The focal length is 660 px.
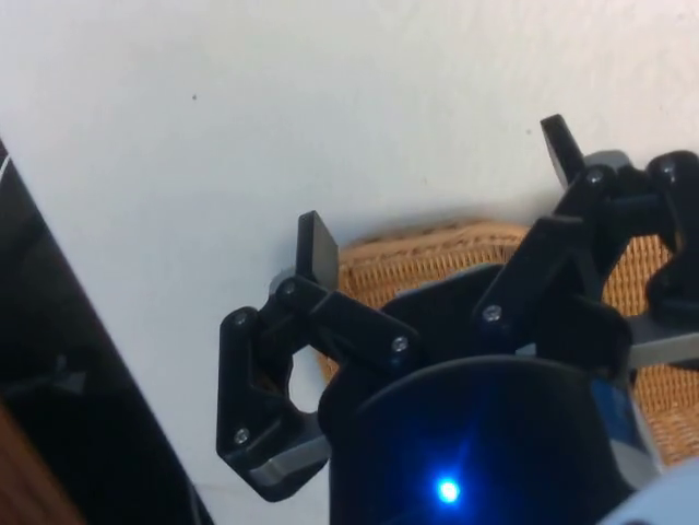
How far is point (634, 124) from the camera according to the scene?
49.3cm

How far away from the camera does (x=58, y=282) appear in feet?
4.857

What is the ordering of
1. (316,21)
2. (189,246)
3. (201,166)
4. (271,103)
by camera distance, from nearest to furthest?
(316,21)
(271,103)
(201,166)
(189,246)

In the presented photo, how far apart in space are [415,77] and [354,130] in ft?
0.200

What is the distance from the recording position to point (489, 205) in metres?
0.539

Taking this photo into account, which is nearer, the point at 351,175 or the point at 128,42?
the point at 128,42

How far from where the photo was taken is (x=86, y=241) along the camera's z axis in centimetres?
58.4

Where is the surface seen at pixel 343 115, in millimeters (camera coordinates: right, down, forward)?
(-6, -120, 504)

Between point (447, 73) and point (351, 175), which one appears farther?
point (351, 175)

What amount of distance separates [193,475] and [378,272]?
358 mm

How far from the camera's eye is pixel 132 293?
24.16 inches

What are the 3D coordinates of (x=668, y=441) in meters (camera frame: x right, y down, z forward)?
(0.301, 0.158, 0.635)

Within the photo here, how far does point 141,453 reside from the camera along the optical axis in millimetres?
1658

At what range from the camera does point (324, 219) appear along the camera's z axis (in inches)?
21.89

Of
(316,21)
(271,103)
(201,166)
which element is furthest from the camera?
(201,166)

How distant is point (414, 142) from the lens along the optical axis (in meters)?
0.513

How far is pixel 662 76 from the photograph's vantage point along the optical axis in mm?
472

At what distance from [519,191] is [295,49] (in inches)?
8.07

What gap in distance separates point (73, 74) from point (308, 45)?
17.9 cm

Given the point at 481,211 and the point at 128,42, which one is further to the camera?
the point at 481,211

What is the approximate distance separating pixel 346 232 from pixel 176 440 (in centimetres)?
32.9

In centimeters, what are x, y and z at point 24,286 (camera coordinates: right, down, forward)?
(-72.7, 2.6, 149.0)

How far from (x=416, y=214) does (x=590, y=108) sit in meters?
0.152
